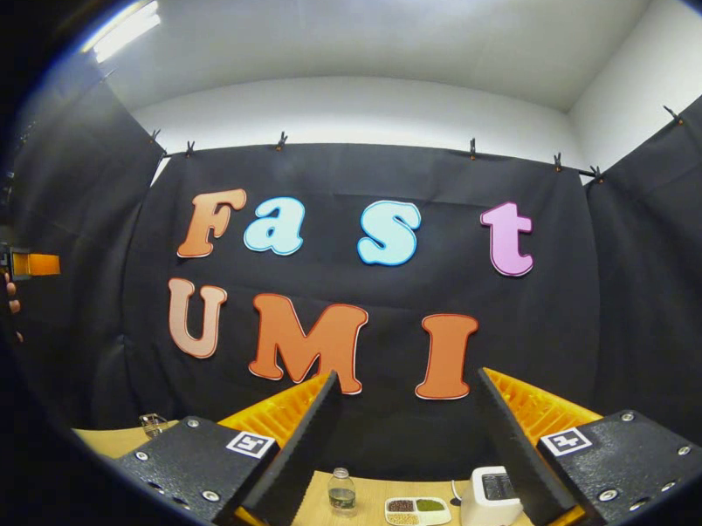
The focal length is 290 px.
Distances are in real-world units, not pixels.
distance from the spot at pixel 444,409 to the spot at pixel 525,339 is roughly 34 cm
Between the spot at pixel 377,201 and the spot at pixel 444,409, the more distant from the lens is the spot at pixel 377,201.
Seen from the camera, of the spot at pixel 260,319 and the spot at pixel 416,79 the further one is the spot at pixel 416,79.
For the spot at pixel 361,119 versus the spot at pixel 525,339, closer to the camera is the spot at pixel 525,339.
